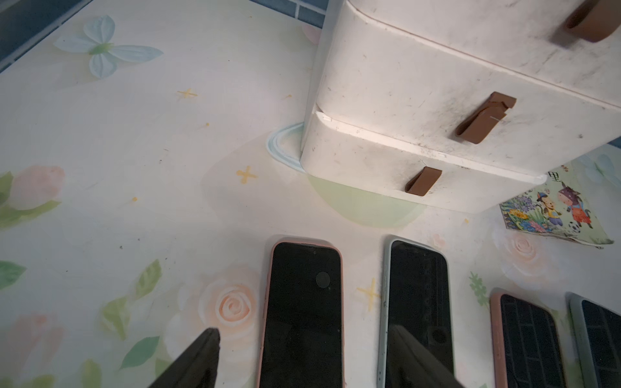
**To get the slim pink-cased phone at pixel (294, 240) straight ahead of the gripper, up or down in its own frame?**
In the gripper's frame, pointing straight at the slim pink-cased phone at pixel (294, 240) requires the gripper to move down.

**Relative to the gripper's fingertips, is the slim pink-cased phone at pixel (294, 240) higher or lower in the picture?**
In the picture, the slim pink-cased phone at pixel (294, 240) appears higher than the gripper's fingertips.

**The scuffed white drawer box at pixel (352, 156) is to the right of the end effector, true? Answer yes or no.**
Yes.

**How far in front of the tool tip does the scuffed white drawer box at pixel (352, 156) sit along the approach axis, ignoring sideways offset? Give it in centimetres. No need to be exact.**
The approach depth from the fingertips to the scuffed white drawer box at pixel (352, 156) is about 17 centimetres.

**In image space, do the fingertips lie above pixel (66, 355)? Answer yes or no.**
Yes.

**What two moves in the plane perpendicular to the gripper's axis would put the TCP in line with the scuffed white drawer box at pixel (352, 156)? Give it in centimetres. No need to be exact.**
The sideways and vertical offset from the gripper's axis to the scuffed white drawer box at pixel (352, 156) is 5 centimetres to the right and 3 centimetres up.

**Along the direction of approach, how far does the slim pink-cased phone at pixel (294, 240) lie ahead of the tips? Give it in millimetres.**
The fingertips would come level with the slim pink-cased phone at pixel (294, 240) after a forward move of 128 millimetres.

